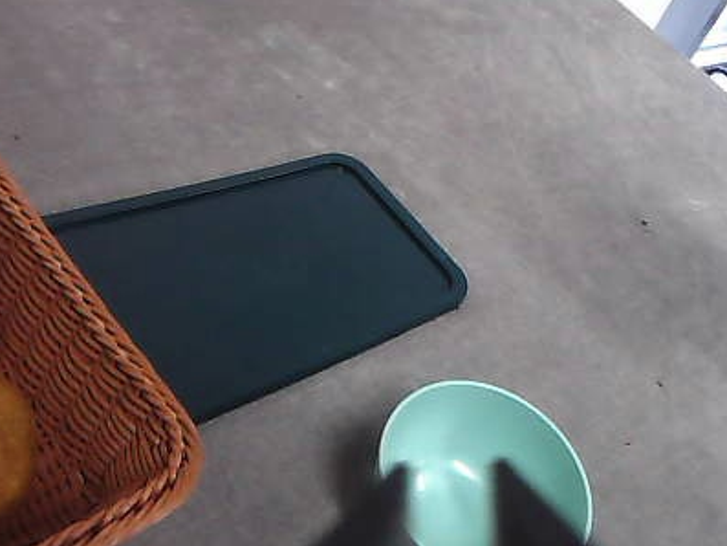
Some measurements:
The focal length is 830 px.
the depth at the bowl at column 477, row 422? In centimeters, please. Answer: 47.7 centimeters.
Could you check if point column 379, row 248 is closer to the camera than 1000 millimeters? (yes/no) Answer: Yes.
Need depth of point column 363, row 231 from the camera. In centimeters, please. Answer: 60.6 centimeters.
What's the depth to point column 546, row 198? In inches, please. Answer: 28.4 inches.
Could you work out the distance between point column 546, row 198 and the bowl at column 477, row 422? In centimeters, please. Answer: 30.3 centimeters.
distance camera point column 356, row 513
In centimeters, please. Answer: 10.5 centimeters.
